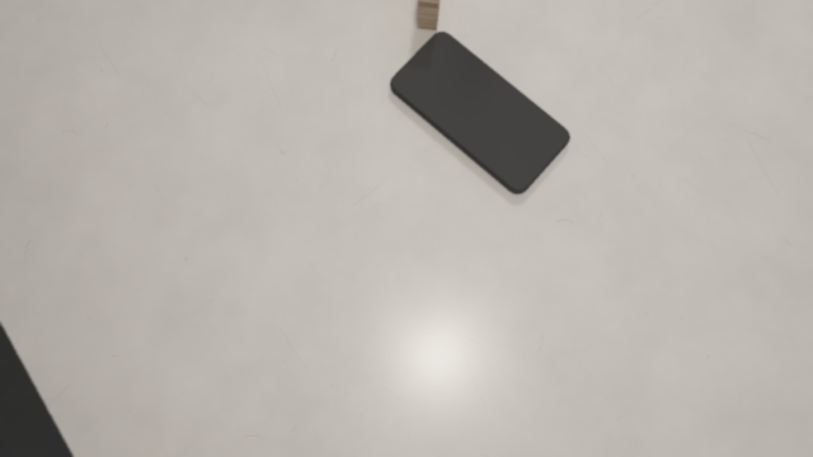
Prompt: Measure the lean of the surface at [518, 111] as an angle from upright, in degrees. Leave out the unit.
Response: 90

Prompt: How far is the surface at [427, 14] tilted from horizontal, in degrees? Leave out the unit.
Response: 90

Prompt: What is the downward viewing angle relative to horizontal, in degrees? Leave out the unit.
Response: 78

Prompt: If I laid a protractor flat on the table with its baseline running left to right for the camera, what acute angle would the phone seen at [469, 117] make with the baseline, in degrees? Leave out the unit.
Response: 42

